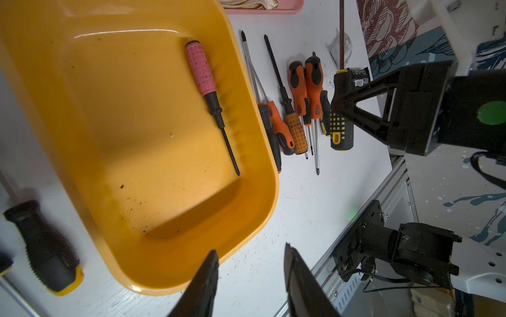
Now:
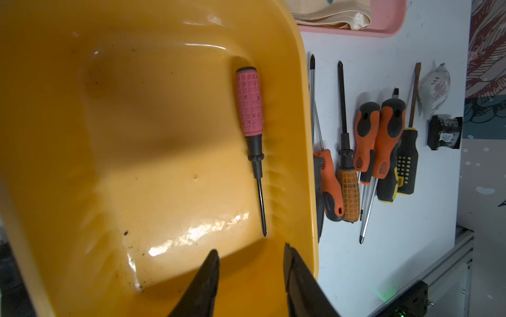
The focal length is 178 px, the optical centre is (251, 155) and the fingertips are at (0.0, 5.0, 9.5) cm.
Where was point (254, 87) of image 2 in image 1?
[201, 54]
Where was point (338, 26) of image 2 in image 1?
[255, 8]
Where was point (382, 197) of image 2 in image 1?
[323, 132]
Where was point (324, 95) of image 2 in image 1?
[259, 61]
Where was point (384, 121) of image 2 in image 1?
[308, 74]
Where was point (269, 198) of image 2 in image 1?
[234, 144]
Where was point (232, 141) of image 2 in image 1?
[195, 103]
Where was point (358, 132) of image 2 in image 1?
[292, 85]
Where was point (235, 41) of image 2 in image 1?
[178, 23]
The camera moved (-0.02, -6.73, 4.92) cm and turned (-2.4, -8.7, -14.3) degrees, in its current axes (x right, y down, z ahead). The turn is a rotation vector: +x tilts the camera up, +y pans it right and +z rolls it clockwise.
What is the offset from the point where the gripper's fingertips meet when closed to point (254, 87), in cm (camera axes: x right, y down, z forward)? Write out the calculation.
Same point in image 1: (201, 54)
Lens distortion: small, but non-square pixels can throw off triangulation
Depth ≈ 15.3 cm
Right of the camera ≈ 0.3 cm
Down from the camera ≈ -5.5 cm
From the fingertips = (right, down, depth) - fingertips = (0.3, -5.5, 15.3) - (0.0, 5.0, 9.5) = (0.3, -10.5, 5.8) cm
Between the fingers? no
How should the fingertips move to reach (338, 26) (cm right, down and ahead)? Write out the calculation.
Same point in image 1: (255, 8)
Lens distortion: small, but non-square pixels can throw off triangulation
Depth ≈ 19.1 cm
Right of the camera ≈ 9.3 cm
Down from the camera ≈ -13.0 cm
From the fingertips = (right, down, depth) - fingertips = (9.3, -13.0, 19.1) - (0.0, 5.0, 9.5) = (9.3, -18.0, 9.6) cm
Between the fingers? no
